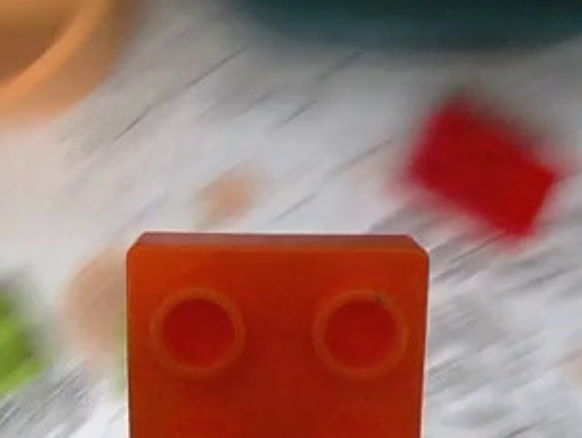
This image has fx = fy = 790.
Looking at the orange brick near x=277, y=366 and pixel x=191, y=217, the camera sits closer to the orange brick near x=277, y=366.
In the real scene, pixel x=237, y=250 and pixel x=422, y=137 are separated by 18 cm, point to point.
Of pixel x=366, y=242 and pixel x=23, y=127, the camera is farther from pixel x=23, y=127.
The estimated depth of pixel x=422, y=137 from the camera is 25 cm.
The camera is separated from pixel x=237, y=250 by 8 cm.
